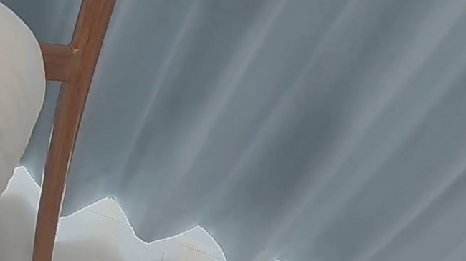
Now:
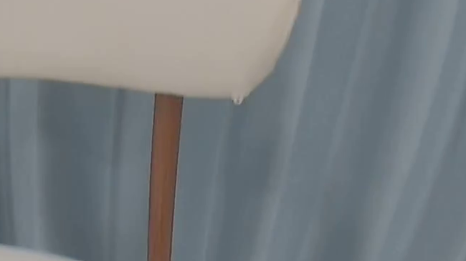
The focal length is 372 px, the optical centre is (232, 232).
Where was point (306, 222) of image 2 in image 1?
[283, 90]
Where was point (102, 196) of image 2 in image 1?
out of view
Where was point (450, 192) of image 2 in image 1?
[449, 120]
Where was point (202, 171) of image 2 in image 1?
out of view
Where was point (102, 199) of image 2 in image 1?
out of view
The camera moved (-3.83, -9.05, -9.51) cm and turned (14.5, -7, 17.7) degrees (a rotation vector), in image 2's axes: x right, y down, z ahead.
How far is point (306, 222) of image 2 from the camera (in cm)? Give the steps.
Match in image 1: (283, 90)
Lens distortion: too large to triangulate
Depth ≈ 71.3 cm
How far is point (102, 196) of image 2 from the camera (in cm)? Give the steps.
Match in image 1: out of view, so can't triangulate
Depth ≈ 64.4 cm
